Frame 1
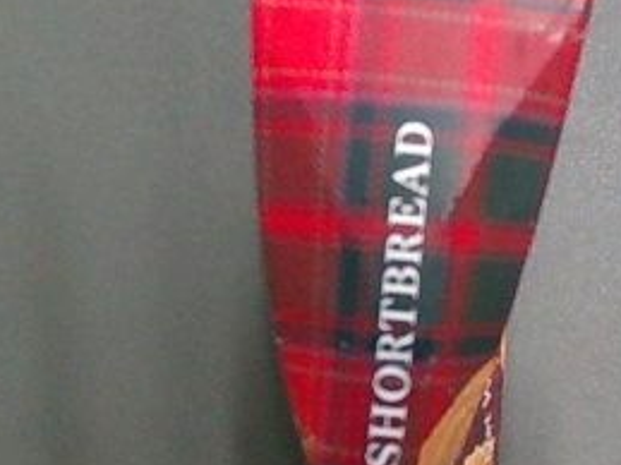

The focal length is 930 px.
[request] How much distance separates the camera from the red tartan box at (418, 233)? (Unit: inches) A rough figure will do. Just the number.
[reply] 4
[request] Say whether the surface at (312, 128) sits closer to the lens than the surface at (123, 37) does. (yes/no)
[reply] yes
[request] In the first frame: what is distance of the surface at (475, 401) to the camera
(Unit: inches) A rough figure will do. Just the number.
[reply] 4
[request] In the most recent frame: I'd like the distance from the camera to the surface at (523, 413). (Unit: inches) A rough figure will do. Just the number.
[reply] 9
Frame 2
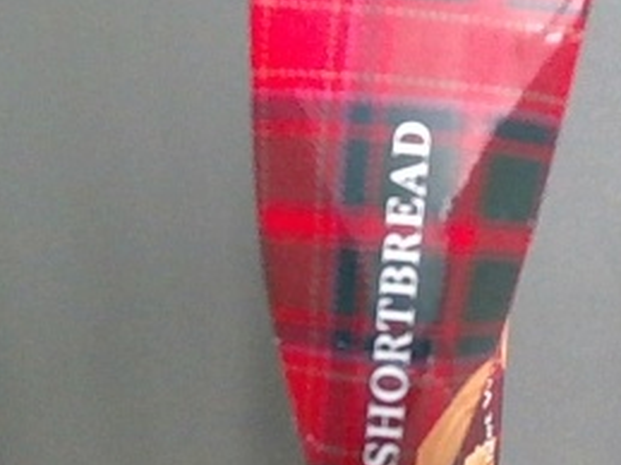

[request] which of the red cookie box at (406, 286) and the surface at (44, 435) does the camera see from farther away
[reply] surface at (44, 435)
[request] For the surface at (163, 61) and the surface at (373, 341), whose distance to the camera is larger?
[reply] surface at (163, 61)
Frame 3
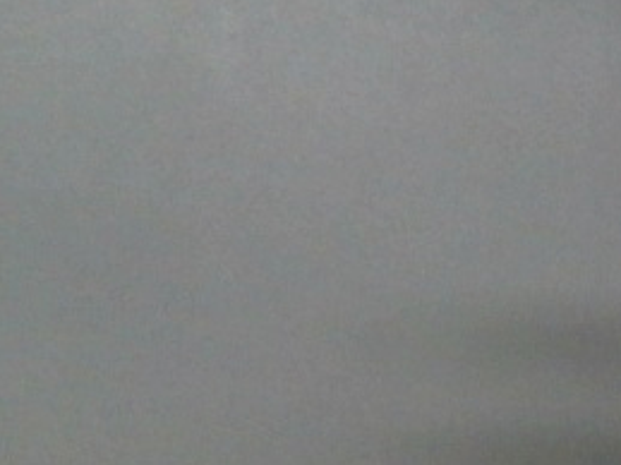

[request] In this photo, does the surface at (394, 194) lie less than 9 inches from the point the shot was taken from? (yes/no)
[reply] no
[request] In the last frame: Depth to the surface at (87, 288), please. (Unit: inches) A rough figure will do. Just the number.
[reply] 23
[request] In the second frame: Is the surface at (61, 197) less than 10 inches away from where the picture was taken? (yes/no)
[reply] no
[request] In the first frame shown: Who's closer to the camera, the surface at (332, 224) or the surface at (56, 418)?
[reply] surface at (332, 224)
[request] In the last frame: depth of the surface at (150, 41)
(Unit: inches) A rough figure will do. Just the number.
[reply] 22
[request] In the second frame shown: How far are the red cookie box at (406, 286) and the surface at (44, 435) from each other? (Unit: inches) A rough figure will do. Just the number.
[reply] 21
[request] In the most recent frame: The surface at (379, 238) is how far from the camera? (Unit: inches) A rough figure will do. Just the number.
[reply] 21
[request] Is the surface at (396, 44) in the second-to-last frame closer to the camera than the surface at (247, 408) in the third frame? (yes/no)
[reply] yes
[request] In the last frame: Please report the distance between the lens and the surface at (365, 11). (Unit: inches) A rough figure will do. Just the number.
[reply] 21
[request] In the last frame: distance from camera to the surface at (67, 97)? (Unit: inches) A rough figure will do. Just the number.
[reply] 22
